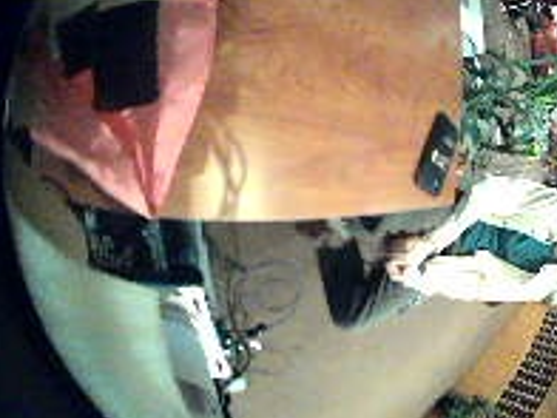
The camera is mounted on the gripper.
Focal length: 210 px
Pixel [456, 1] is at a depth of 218 mm.
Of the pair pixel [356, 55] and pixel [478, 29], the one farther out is pixel [478, 29].
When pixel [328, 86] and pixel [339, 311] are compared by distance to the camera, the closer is pixel [328, 86].
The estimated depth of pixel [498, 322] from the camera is 2500 mm.
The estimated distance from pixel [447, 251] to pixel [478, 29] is 1180 mm.
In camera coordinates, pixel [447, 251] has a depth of 612 mm.
